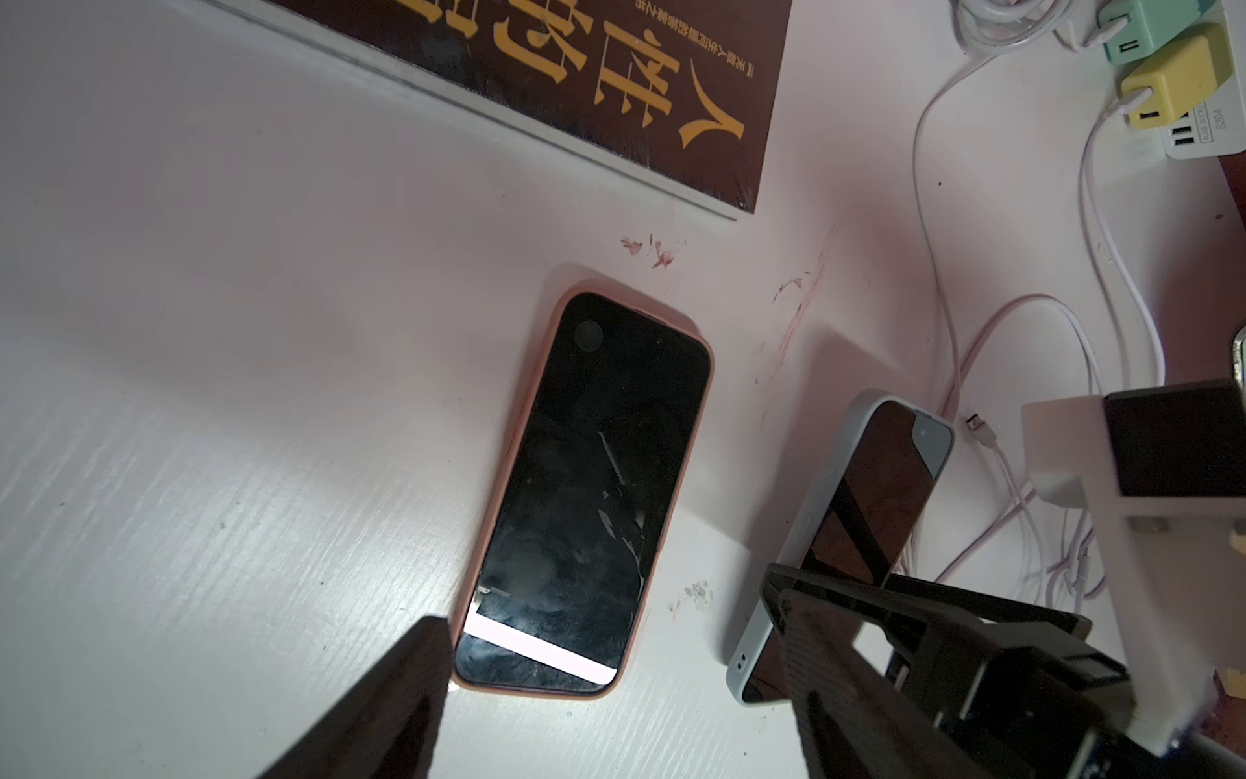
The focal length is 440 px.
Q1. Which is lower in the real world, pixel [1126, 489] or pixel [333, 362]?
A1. Pixel [333, 362]

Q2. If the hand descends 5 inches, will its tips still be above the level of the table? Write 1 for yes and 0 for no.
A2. 0

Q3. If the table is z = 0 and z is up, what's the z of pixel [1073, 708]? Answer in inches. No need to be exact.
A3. 5 inches

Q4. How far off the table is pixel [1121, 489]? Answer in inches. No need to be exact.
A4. 4 inches

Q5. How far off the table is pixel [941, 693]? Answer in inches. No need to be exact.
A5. 4 inches

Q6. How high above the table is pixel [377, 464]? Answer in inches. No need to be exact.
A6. 0 inches

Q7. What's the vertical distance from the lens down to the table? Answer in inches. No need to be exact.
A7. 7 inches

